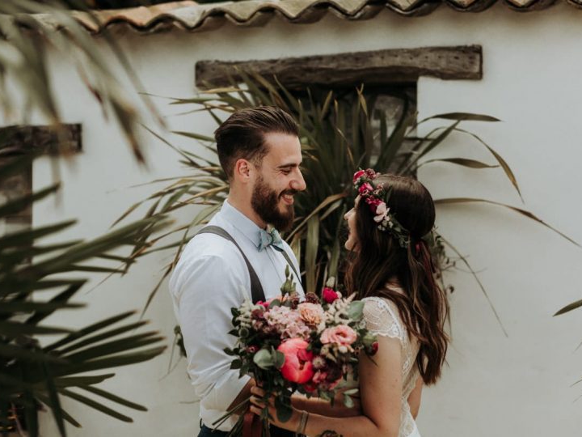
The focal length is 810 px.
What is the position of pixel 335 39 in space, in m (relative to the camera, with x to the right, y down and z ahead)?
(0.24, -0.96, 4.36)

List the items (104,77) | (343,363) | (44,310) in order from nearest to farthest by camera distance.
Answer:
(104,77) → (44,310) → (343,363)

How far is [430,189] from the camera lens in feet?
13.8

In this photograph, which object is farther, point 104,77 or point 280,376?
point 280,376

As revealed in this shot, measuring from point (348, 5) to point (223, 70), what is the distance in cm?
80

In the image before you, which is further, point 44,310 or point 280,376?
point 280,376

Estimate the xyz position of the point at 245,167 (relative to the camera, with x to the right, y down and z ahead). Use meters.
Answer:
(-0.14, -0.16, 2.55)

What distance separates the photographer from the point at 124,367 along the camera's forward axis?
4.56 m

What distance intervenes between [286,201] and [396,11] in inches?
75.7

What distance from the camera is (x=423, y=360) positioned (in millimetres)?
2367

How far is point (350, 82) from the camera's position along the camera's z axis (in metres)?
4.41

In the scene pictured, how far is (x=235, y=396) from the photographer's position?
7.16ft

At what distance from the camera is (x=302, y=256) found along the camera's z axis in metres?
4.17

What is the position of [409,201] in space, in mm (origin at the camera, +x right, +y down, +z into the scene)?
(338, -47, 2323)

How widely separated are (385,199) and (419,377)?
1.92ft

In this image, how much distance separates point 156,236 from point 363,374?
264 centimetres

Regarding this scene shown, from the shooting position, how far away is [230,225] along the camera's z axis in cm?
251

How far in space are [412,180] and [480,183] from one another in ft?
6.11

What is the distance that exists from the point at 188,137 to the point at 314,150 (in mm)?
796

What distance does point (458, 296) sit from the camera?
4165 mm

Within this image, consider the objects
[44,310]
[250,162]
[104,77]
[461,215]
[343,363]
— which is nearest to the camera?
[104,77]

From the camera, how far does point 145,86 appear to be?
4.68 meters
